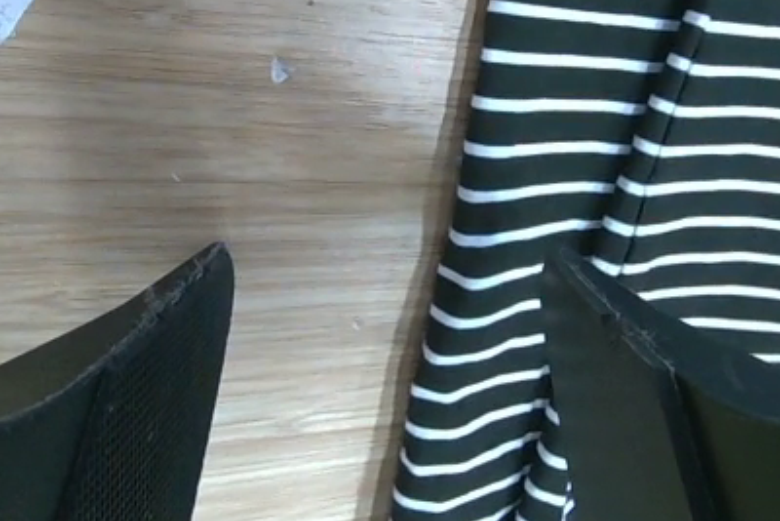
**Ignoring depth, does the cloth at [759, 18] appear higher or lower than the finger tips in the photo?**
higher

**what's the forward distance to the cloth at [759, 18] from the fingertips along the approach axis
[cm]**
5.3

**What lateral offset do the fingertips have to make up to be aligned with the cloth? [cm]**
8.2 right

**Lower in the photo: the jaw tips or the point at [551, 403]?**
the point at [551, 403]

